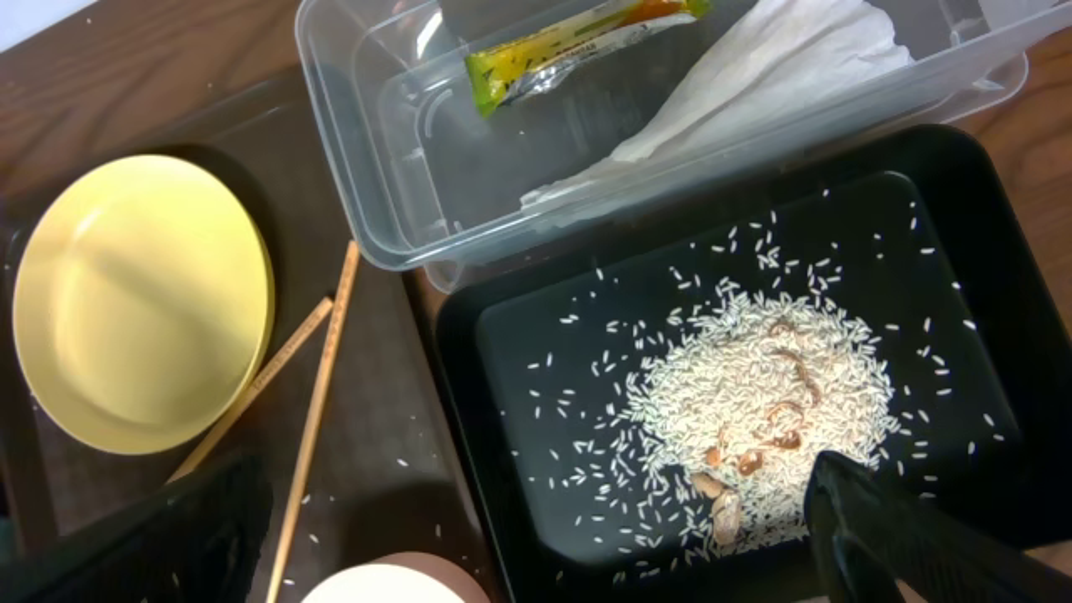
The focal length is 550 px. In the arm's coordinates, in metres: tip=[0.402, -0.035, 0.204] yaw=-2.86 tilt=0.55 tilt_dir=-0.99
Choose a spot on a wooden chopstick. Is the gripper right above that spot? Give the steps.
Wooden chopstick: pixel (347, 275)
Where the gripper would land: (600, 398)
Offset right in the picture: about -0.152 m
Offset up in the picture: about 0.071 m
Picture right, in the arm's axes = (cos(yaw), sin(yaw)) = (cos(-2.86), sin(-2.86)) = (-0.961, -0.278)
Picture up, in the arm's axes = (-sin(yaw), cos(yaw)) = (0.278, -0.961)
Move = offset right * picture right + offset up * picture up = -0.152 * (-0.961, -0.278) + 0.071 * (0.278, -0.961) = (0.166, -0.026) m
Goal = tip + move = (0.402, -0.035) + (0.166, -0.026) = (0.568, -0.061) m
Length of the move = sqrt(0.166^2 + (-0.026)^2) = 0.168 m
Lined up (within 0.02 m)? 0.168 >= 0.02, so no
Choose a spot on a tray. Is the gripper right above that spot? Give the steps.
Tray: pixel (917, 176)
Where the gripper would land: (600, 398)
Offset right in the picture: about 0.163 m
Offset up in the picture: about 0.116 m
Picture right, in the arm's axes = (cos(yaw), sin(yaw)) = (cos(-2.86), sin(-2.86)) = (-0.961, -0.278)
Picture up, in the arm's axes = (-sin(yaw), cos(yaw)) = (0.278, -0.961)
Move = offset right * picture right + offset up * picture up = 0.163 * (-0.961, -0.278) + 0.116 * (0.278, -0.961) = (-0.124, -0.157) m
Goal = tip + move = (0.402, -0.035) + (-0.124, -0.157) = (0.278, -0.192) m
Length of the move = sqrt((-0.124)^2 + (-0.157)^2) = 0.200 m
Lined up (within 0.02 m)? 0.200 >= 0.02, so no
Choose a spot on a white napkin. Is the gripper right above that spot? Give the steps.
White napkin: pixel (806, 47)
Where the gripper would land: (600, 398)
Offset right in the picture: about 0.108 m
Offset up in the picture: about 0.182 m
Picture right, in the arm's axes = (cos(yaw), sin(yaw)) = (cos(-2.86), sin(-2.86)) = (-0.961, -0.278)
Picture up, in the arm's axes = (-sin(yaw), cos(yaw)) = (0.278, -0.961)
Move = offset right * picture right + offset up * picture up = 0.108 * (-0.961, -0.278) + 0.182 * (0.278, -0.961) = (-0.053, -0.205) m
Goal = tip + move = (0.402, -0.035) + (-0.053, -0.205) = (0.349, -0.240) m
Length of the move = sqrt((-0.053)^2 + (-0.205)^2) = 0.212 m
Lined up (within 0.02 m)? 0.212 >= 0.02, so no
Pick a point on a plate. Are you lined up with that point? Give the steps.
Plate: pixel (143, 312)
Where the gripper would land: (600, 398)
Offset right in the picture: about -0.300 m
Offset up in the picture: about 0.049 m
Picture right, in the arm's axes = (cos(yaw), sin(yaw)) = (cos(-2.86), sin(-2.86)) = (-0.961, -0.278)
Picture up, in the arm's axes = (-sin(yaw), cos(yaw)) = (0.278, -0.961)
Move = offset right * picture right + offset up * picture up = -0.300 * (-0.961, -0.278) + 0.049 * (0.278, -0.961) = (0.302, 0.036) m
Goal = tip + move = (0.402, -0.035) + (0.302, 0.036) = (0.704, 0.001) m
Length of the move = sqrt(0.302^2 + 0.036^2) = 0.304 m
Lined up (within 0.02 m)? 0.304 >= 0.02, so no
